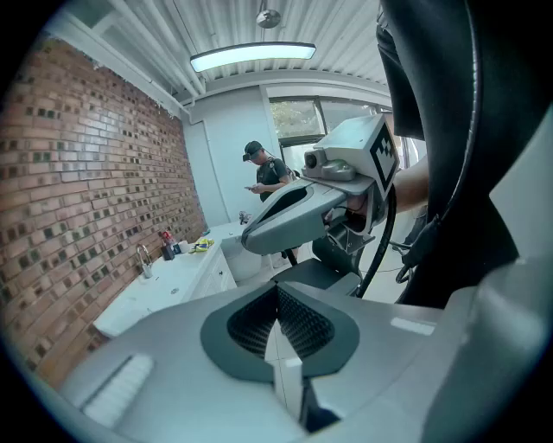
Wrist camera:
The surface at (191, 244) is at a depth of 1.120 m.
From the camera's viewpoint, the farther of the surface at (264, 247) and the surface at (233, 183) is the surface at (233, 183).
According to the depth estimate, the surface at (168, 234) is 0.957 m from the camera.
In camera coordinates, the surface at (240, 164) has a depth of 1.840 m.
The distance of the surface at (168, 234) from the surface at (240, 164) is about 1.361 m.
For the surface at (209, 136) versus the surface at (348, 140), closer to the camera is the surface at (348, 140).
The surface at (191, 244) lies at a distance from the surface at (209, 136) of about 1.603 m.
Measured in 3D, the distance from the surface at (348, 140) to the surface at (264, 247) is 0.133 m.
